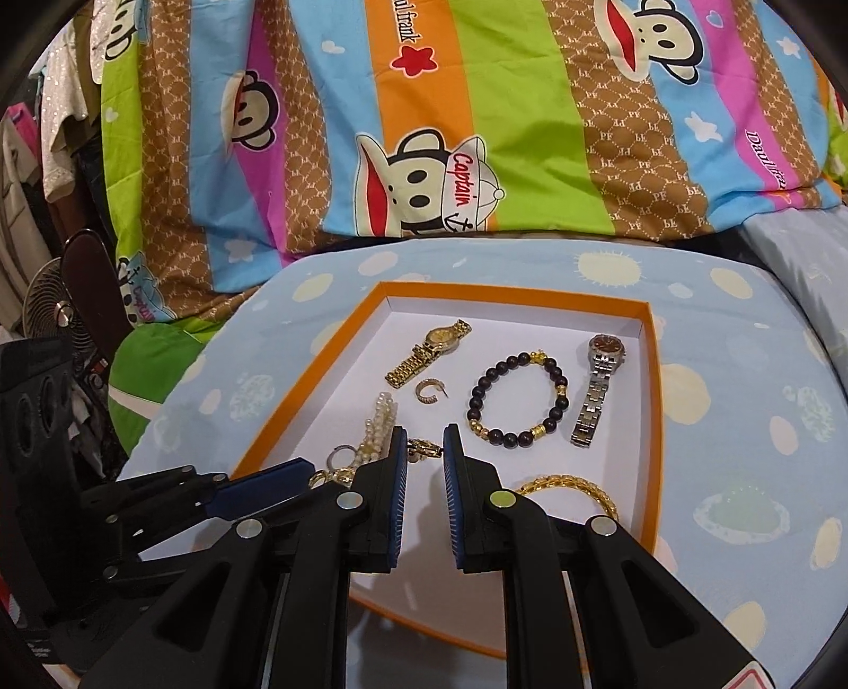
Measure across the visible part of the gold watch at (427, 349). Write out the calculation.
Physical size ≈ 7.1 cm
Endpoints: (385, 379), (466, 323)
Size in pixels = sqrt((466 - 385)^2 + (379 - 323)^2) = 98 px
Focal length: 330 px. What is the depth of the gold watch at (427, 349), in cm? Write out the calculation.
Depth = focal length * physical size / size in pixels = 330 * 7.1 / 98 = 23.9 cm
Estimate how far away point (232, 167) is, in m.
0.454
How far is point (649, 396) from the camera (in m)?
0.146
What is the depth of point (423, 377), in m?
0.219
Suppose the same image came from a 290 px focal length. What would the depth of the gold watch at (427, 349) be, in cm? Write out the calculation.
Depth = focal length * physical size / size in pixels = 290 * 7.1 / 98 = 21.0 cm
